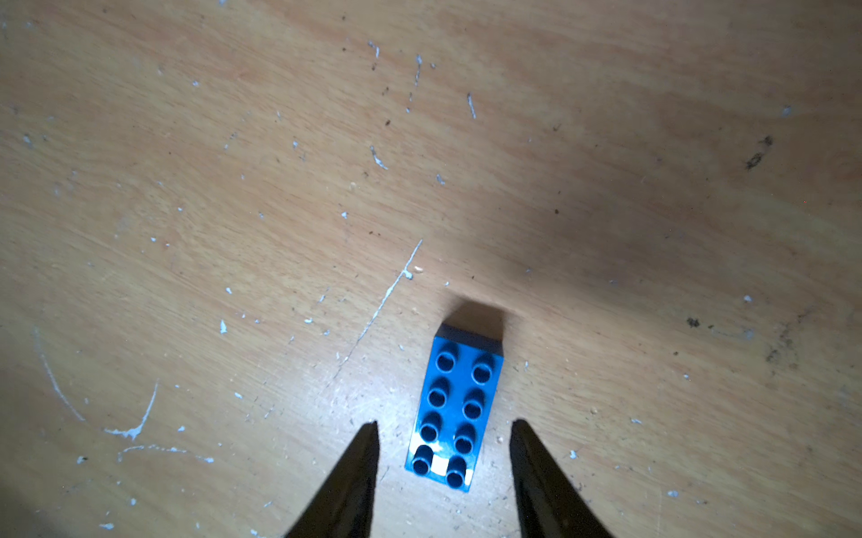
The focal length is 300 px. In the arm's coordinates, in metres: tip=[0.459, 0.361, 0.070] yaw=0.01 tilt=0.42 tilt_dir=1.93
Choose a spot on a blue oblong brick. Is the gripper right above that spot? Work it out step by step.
Blue oblong brick: pixel (460, 372)
Going straight down, the gripper lands at: (450, 385)
Gap right in the picture ≈ 0.004 m
Gap up in the picture ≈ 0.005 m
Picture right, in the arm's axes = (cos(yaw), sin(yaw)) = (cos(0.01), sin(0.01)) = (1.000, 0.010)
Picture up, in the arm's axes = (-sin(yaw), cos(yaw)) = (-0.010, 1.000)
Move = gap right · picture right + gap up · picture up = 0.004 · (1.000, 0.010) + 0.005 · (-0.010, 1.000) = (0.004, 0.005) m
New position = tip + move = (0.459, 0.361) + (0.004, 0.005) = (0.463, 0.366) m
Length of the move = √(0.004² + 0.005²) = 0.006 m
Lined up (within 0.02 m)? 0.006 < 0.02, so yes
